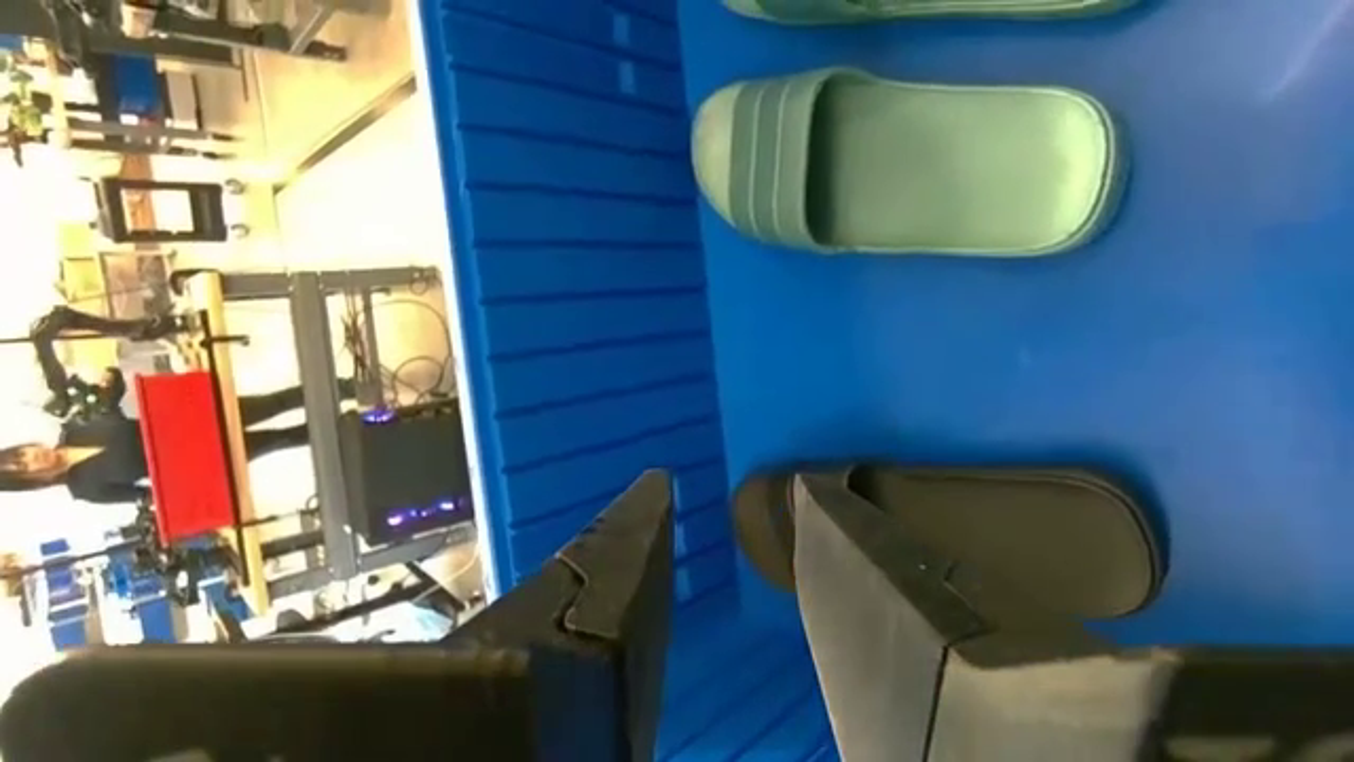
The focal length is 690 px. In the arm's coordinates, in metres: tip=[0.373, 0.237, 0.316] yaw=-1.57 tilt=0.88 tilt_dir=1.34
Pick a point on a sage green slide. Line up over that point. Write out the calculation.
Sage green slide: pixel (853, 161)
Spot straight below the gripper: (1219, 356)
Offset right in the image ≈ -0.168 m
Offset up in the image ≈ 0.097 m
Image right, in the arm's axes = (cos(yaw), sin(yaw)) = (cos(-1.57), sin(-1.57)) = (0.001, -1.000)
Image up, in the arm's axes = (-sin(yaw), cos(yaw)) = (1.000, 0.001)
Move = offset right × image right + offset up × image up = -0.168 × (0.001, -1.000) + 0.097 × (1.000, 0.001) = (0.097, 0.168) m
New position = tip + move = (0.373, 0.237) + (0.097, 0.168) = (0.470, 0.405) m
Length of the move = √(0.097² + 0.168²) = 0.194 m
Lined up to begin with (within 0.02 m)? 0.194 ≥ 0.02, so no
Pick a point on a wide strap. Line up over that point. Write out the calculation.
Wide strap: pixel (773, 109)
Spot straight below the gripper: (1219, 356)
Offset right in the image ≈ -0.205 m
Offset up in the image ≈ 0.127 m
Image right, in the arm's axes = (cos(yaw), sin(yaw)) = (cos(-1.57), sin(-1.57)) = (0.001, -1.000)
Image up, in the arm's axes = (-sin(yaw), cos(yaw)) = (1.000, 0.001)
Move = offset right × image right + offset up × image up = -0.205 × (0.001, -1.000) + 0.127 × (1.000, 0.001) = (0.127, 0.205) m
New position = tip + move = (0.373, 0.237) + (0.127, 0.205) = (0.500, 0.442) m
Length of the move = √(0.127² + 0.205²) = 0.241 m
Lined up to begin with (within 0.02 m)? 0.241 ≥ 0.02, so no
